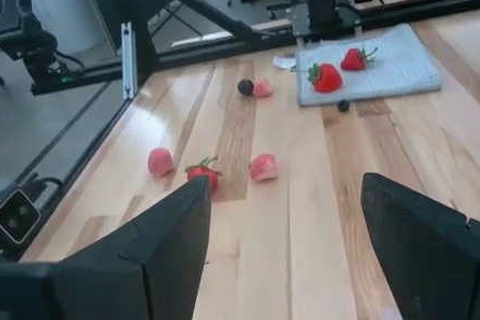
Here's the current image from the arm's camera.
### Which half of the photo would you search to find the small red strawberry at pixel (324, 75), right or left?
right

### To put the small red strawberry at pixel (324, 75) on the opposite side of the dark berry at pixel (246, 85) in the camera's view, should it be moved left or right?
left

